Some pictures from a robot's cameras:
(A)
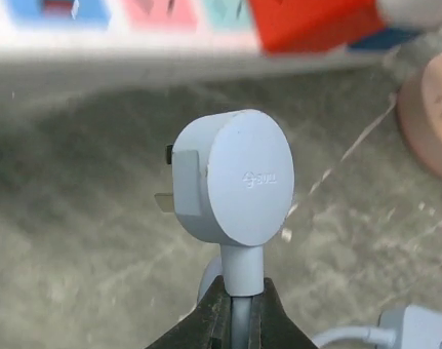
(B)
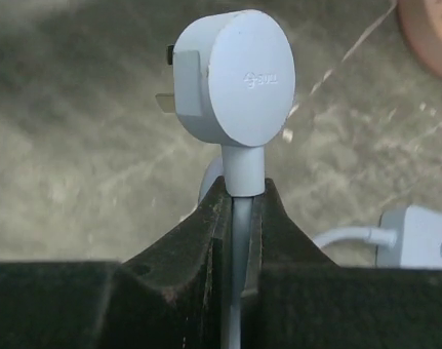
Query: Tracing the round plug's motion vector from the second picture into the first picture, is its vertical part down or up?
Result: Down
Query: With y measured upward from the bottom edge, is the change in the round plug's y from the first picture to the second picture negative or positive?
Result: Positive
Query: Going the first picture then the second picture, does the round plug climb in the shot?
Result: Yes
